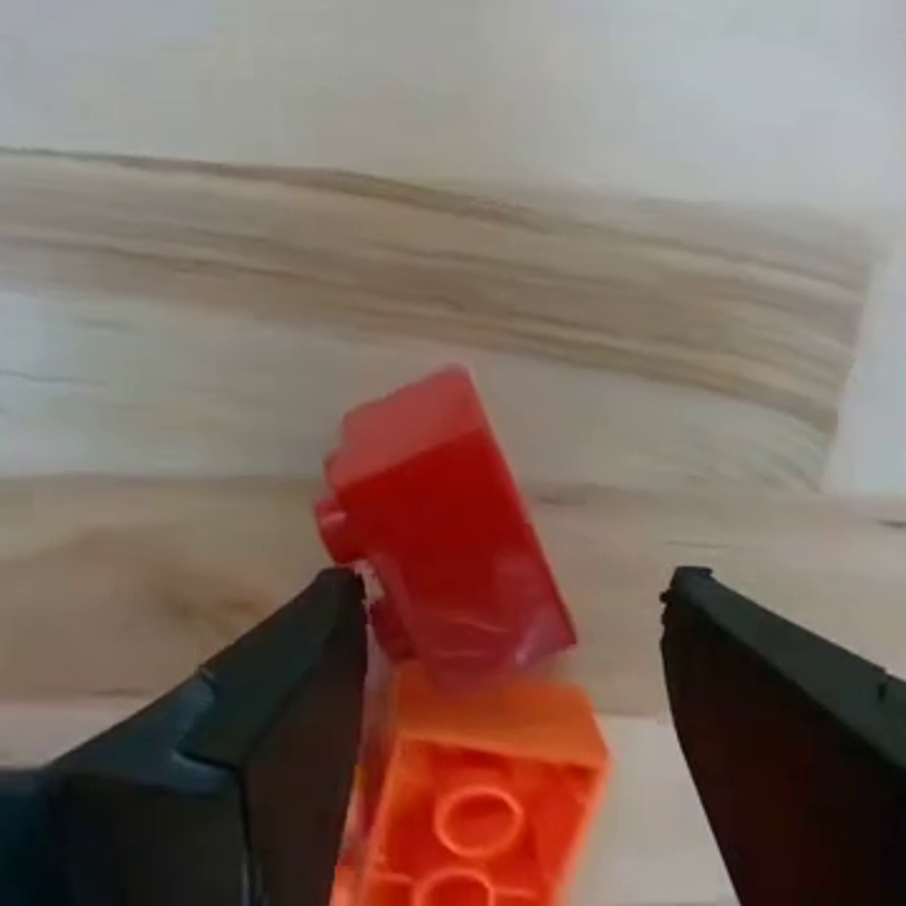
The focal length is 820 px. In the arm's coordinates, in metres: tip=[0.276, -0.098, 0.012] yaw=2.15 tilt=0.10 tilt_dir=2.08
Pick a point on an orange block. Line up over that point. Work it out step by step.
Orange block: pixel (481, 786)
Where the gripper would land: (517, 602)
Error right in the image ≈ -0.006 m
Error up in the image ≈ -0.029 m
Image right, in the arm's axes = (cos(yaw), sin(yaw)) = (cos(2.15), sin(2.15)) = (-0.547, 0.837)
Image up, in the arm's axes = (-sin(yaw), cos(yaw)) = (-0.837, -0.547)
Move = error right × image right + error up × image up = -0.006 × (-0.547, 0.837) + (-0.029) × (-0.837, -0.547) = (0.028, 0.011) m
New position = tip + move = (0.276, -0.098) + (0.028, 0.011) = (0.304, -0.087) m
Length of the move = √(0.028² + 0.011²) = 0.030 m
Already lined up (within 0.02 m)? 0.030 ≥ 0.02, so no
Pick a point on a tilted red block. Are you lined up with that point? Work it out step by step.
Tilted red block: pixel (441, 544)
Where the gripper would land: (517, 602)
Error right in the image ≈ -0.011 m
Error up in the image ≈ 0.009 m
Image right, in the arm's axes = (cos(yaw), sin(yaw)) = (cos(2.15), sin(2.15)) = (-0.547, 0.837)
Image up, in the arm's axes = (-sin(yaw), cos(yaw)) = (-0.837, -0.547)
Move = error right × image right + error up × image up = -0.011 × (-0.547, 0.837) + 0.009 × (-0.837, -0.547) = (-0.002, -0.014) m
New position = tip + move = (0.276, -0.098) + (-0.002, -0.014) = (0.274, -0.112) m
Length of the move = √((-0.002)² + (-0.014)²) = 0.014 m
Lined up (within 0.02 m)? 0.014 < 0.02, so yes
